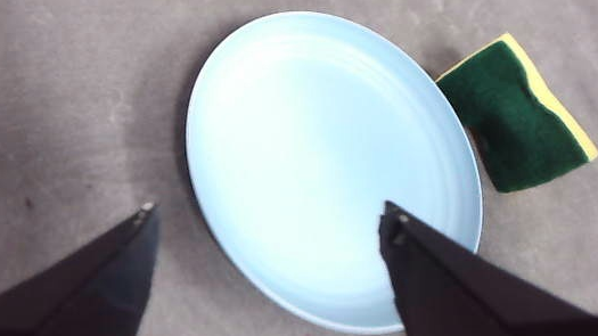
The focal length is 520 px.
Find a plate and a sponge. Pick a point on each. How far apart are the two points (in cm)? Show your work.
Plate: pixel (316, 125), depth ≈ 34.2 cm
Sponge: pixel (529, 138), depth ≈ 35.8 cm
Difference across the image ≈ 14.8 cm
Depth difference = 35.8 - 34.2 = 1.6 cm
Total distance = √(difference across the image² + depth difference²) = √(14.8² + 1.6²) = 14.9 cm
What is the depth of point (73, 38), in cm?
30.2
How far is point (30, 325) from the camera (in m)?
0.077
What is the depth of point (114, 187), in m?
0.276
